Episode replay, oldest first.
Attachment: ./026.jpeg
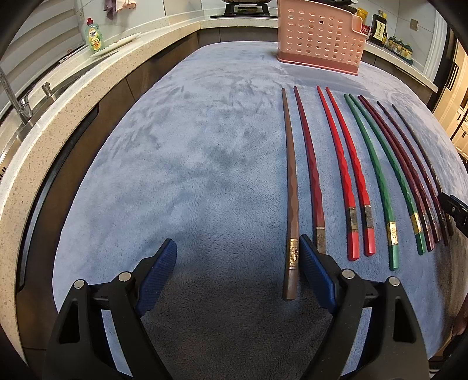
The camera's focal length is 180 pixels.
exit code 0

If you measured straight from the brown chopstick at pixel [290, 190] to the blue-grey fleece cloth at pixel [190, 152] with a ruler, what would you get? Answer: Approximately 0.09 metres
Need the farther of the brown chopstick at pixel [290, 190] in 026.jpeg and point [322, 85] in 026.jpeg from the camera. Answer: Point [322, 85] in 026.jpeg
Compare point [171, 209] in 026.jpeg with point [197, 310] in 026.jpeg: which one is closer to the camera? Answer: Point [197, 310] in 026.jpeg
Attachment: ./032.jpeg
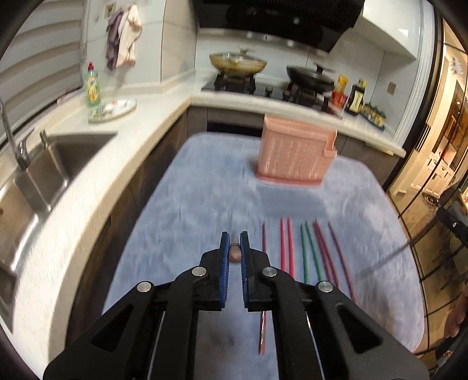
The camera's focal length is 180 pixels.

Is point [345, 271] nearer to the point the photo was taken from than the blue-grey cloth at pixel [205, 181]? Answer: Yes
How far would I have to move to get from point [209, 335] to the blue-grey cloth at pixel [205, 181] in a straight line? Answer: Approximately 0.32 metres
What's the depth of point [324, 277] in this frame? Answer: Approximately 0.26 metres
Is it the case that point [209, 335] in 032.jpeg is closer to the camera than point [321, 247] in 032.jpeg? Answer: Yes
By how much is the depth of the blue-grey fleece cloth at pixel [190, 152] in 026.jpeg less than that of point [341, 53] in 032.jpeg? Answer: 0.71 metres
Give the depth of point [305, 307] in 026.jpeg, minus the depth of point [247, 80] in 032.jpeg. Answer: -0.82 metres
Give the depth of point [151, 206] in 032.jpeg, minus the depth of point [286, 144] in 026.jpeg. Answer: 0.18 metres
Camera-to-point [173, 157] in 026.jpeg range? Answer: Approximately 0.16 metres
